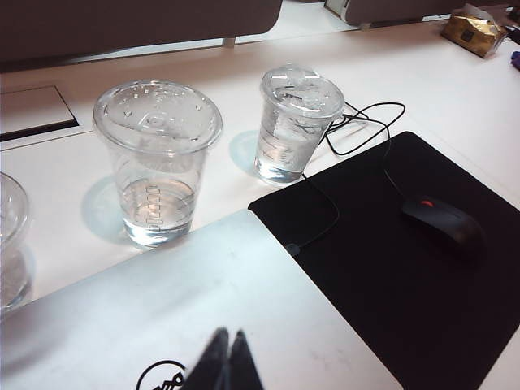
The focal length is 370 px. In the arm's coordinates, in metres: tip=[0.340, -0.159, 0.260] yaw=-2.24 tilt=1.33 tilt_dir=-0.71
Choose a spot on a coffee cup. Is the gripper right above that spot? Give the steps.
Coffee cup: at (157, 162)
Where the gripper would land: below the image
Gap right in the image: about -0.061 m
Gap up in the image: about 0.176 m
Image right, in the arm's axes = (cos(yaw), sin(yaw)) = (cos(-2.24), sin(-2.24)) = (-0.620, -0.784)
Image up, in the arm's axes = (-sin(yaw), cos(yaw)) = (0.784, -0.620)
Move = gap right * image right + gap up * image up = -0.061 * (-0.620, -0.784) + 0.176 * (0.784, -0.620) = (0.176, -0.061) m
Target = tip + move = (0.340, -0.159) + (0.176, -0.061) = (0.516, -0.220) m
Distance to move = sqrt(0.176^2 + (-0.061)^2) = 0.186 m
Lined up (within 0.02 m)? 0.186 >= 0.02, so no
